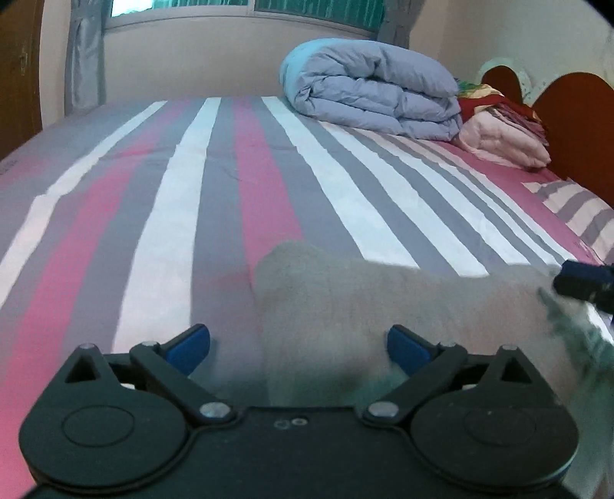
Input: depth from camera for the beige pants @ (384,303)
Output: 17.1 centimeters
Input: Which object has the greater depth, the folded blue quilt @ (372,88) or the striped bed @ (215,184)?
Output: the folded blue quilt
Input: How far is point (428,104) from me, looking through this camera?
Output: 72.0 centimeters
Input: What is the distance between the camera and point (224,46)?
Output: 115.3 centimeters
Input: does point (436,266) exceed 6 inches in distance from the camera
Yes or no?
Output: yes
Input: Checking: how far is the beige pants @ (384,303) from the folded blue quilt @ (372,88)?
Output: 73.5 centimeters
